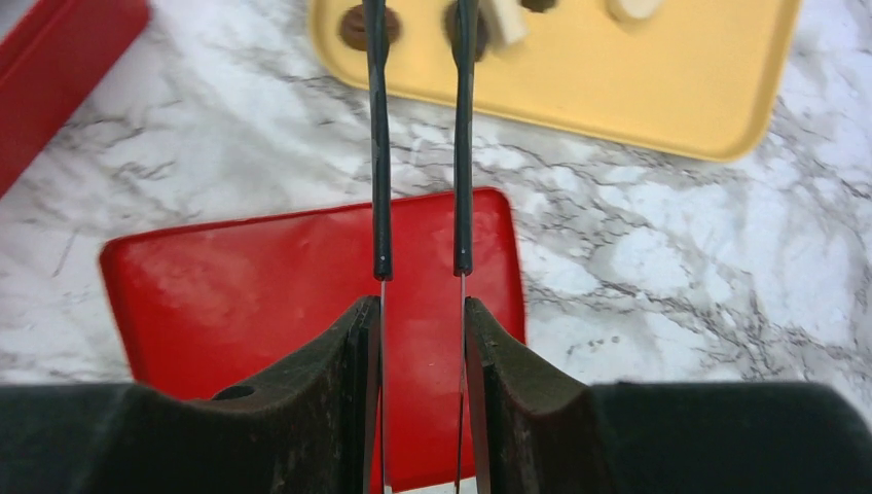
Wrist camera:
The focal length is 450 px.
Distance from the claw tips to the red box located at 71,36 is estimated at 212 millimeters.
Ignoring sideways offset, the yellow tray located at 661,84 is ahead of the fingertips along the gripper's axis by 193 millimeters.
Centering the tool tip on the yellow tray located at 661,84 calls for a sideways translation of 155 millimeters to the right.
